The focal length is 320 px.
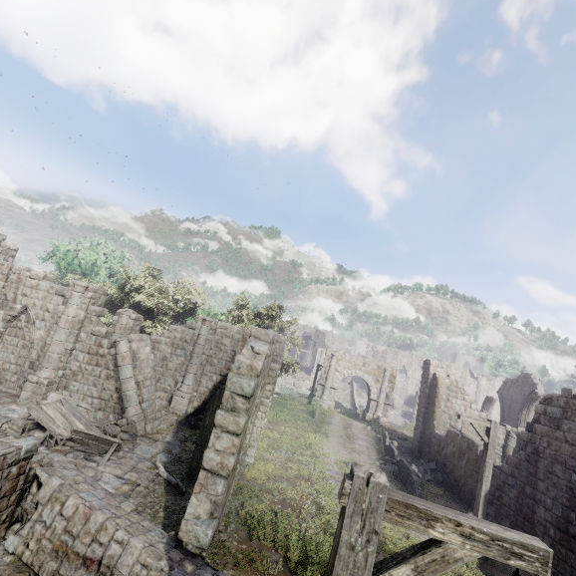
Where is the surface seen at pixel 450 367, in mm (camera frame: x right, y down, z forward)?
(31455, 15578, 62185)

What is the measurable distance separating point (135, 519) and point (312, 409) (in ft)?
82.7

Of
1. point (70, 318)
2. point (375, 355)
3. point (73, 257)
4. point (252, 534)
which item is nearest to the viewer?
point (252, 534)

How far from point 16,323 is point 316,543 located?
17.4 m

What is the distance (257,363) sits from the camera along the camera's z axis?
887 centimetres

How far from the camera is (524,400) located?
28235 mm

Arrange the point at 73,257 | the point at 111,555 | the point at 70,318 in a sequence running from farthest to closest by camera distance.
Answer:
the point at 73,257 > the point at 70,318 > the point at 111,555

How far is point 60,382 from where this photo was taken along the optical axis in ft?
50.3

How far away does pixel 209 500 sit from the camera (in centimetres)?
763

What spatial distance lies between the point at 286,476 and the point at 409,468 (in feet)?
23.9

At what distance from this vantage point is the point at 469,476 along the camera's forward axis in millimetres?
16773

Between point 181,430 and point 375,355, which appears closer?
point 181,430

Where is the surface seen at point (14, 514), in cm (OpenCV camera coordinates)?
(-631, 525, 718)

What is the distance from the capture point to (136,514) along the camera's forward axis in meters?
7.30

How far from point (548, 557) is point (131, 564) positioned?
22.7ft

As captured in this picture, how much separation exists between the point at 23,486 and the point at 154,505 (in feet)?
12.0

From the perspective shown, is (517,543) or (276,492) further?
(276,492)

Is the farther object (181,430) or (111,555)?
(181,430)

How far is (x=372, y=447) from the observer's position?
72.3 ft

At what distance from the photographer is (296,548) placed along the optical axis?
363 inches

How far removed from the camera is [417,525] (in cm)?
249

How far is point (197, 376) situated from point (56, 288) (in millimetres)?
9199

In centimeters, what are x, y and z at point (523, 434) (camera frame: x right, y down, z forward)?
(1019, 643, 1394)
